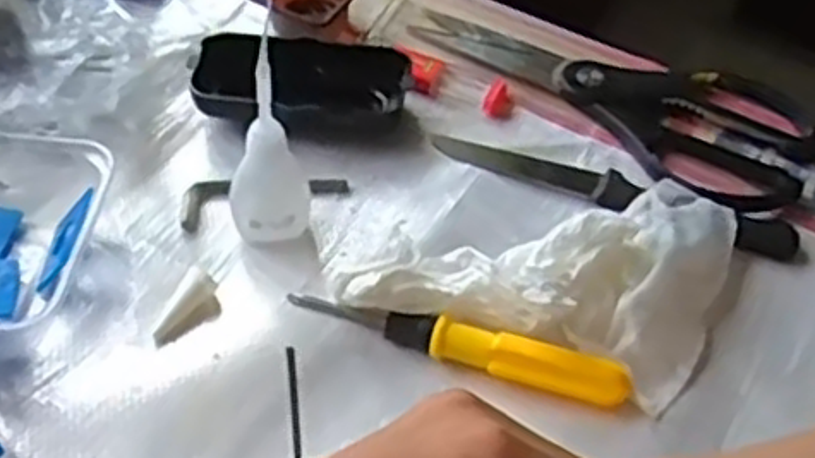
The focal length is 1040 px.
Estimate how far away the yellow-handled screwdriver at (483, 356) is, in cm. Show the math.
Opposite edges: (288, 293), (630, 391)
True size parallel to the image plane ≈ 14.8 cm
Apparent size = √((630 − 288)² + (391 − 293)²) = 356 px
Depth = focal length × true size / apparent size = 1040 × 14.8 / 356 = 43.2 cm
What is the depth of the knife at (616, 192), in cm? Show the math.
Opposite edges: (430, 136), (800, 248)
True size parallel to the image plane ≈ 18.8 cm
Apparent size = √((800 − 430)² + (248 − 136)²) = 387 px
Depth = focal length × true size / apparent size = 1040 × 18.8 / 387 = 50.5 cm
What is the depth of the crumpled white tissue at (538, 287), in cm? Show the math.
Opposite edges: (320, 240), (690, 376)
True size parallel to the image plane ≈ 17.4 cm
Apparent size = √((690 − 320)² + (376 − 240)²) = 394 px
Depth = focal length × true size / apparent size = 1040 × 17.4 / 394 = 45.9 cm
